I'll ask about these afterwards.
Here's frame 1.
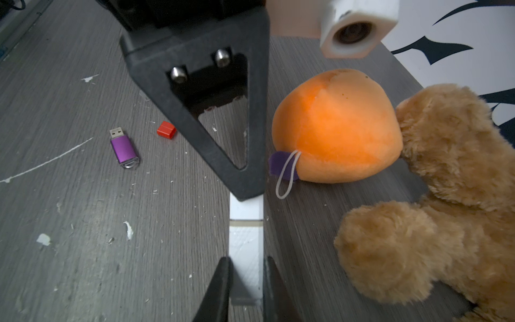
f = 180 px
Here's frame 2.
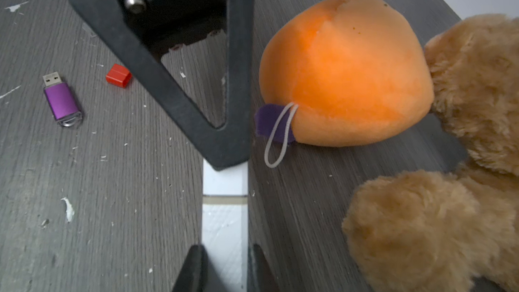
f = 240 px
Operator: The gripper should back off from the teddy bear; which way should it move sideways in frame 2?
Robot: left
